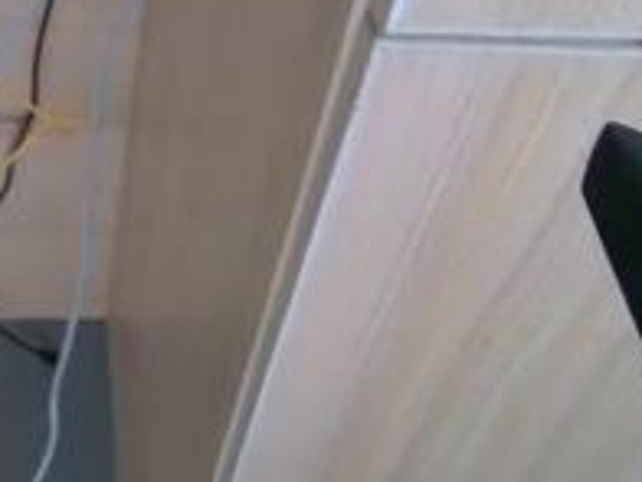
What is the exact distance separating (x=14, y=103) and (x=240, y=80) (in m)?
0.47

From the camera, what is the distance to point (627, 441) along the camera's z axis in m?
0.59

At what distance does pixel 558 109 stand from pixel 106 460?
791 millimetres

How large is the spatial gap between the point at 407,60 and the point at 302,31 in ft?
0.24

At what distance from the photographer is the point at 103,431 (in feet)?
3.62

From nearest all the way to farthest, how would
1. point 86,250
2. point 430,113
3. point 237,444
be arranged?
point 430,113 → point 237,444 → point 86,250

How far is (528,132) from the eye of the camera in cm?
40.9

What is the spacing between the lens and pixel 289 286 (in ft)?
1.53

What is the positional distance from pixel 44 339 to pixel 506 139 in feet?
2.72

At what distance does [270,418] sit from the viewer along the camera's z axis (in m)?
0.53

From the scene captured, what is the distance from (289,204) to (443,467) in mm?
196

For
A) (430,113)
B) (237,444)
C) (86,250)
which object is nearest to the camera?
(430,113)

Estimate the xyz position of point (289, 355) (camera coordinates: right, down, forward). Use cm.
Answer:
(-1.6, 5.1, 49.4)

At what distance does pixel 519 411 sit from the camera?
55.5 cm

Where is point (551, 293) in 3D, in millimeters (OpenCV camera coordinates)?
(91, 22, 486)

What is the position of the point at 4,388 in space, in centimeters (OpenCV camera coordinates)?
(-32.5, 15.4, 110.5)

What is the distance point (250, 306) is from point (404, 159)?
144 millimetres

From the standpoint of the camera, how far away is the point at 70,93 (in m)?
0.95

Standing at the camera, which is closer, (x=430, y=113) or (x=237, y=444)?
(x=430, y=113)

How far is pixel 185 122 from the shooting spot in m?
0.70

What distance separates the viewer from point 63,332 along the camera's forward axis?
115.4cm
